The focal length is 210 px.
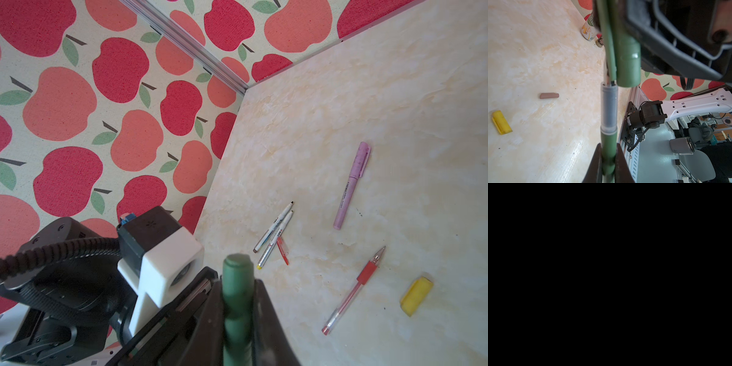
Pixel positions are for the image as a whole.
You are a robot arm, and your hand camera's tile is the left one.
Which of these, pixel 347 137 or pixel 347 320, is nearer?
pixel 347 320

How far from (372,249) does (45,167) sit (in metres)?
0.74

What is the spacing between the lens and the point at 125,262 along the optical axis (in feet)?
0.45

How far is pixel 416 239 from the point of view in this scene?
25.4 centimetres

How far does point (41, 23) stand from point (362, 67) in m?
0.77

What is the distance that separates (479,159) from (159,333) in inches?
14.03

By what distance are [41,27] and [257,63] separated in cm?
59.5

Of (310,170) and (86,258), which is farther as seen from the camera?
(310,170)

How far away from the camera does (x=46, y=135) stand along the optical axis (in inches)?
20.28

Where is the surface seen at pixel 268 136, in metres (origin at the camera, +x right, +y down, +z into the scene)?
(0.067, -0.124, 0.565)

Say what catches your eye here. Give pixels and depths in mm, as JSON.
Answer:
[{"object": "lilac plastic pen", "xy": [352, 186], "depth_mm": 328}]

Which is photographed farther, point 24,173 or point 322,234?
point 24,173

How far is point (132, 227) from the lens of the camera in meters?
0.12

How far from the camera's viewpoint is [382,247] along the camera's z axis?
277 millimetres

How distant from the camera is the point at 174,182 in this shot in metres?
0.72

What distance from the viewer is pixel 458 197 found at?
238 mm

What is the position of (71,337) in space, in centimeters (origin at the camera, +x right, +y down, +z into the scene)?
(-16.0, 13.4, 19.0)

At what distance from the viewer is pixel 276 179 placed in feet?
1.57
